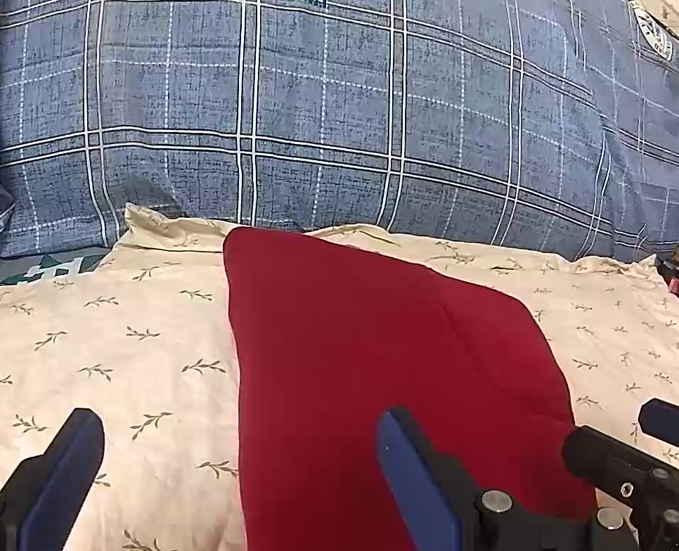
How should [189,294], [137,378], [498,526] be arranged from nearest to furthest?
1. [498,526]
2. [137,378]
3. [189,294]

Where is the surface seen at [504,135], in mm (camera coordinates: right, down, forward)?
(200, -162, 467)

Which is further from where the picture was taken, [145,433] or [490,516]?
[145,433]

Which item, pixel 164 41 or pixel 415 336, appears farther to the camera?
pixel 164 41

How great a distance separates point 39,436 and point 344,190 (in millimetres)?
347

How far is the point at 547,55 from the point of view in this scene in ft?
1.49

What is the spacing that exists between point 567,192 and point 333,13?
353mm

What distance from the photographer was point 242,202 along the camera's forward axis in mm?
411

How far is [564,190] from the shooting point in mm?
500

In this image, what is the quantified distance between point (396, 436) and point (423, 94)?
0.41 metres

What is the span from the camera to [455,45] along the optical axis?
1.402ft

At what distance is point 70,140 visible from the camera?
13.21 inches

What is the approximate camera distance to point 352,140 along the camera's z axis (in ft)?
1.37

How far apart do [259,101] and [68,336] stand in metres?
0.27

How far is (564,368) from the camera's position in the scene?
330 millimetres

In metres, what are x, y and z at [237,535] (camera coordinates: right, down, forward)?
(-0.042, 0.120, 0.171)

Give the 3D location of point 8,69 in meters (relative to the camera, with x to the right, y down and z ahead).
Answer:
(-0.315, -0.218, 0.304)

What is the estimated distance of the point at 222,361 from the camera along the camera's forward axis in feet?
0.86

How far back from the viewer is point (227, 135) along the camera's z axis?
0.38 metres

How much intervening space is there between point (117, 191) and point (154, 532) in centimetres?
31.3

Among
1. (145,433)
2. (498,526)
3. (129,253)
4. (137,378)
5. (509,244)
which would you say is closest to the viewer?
(498,526)

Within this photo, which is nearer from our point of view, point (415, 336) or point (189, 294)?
point (415, 336)

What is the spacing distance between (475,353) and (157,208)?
31.6cm
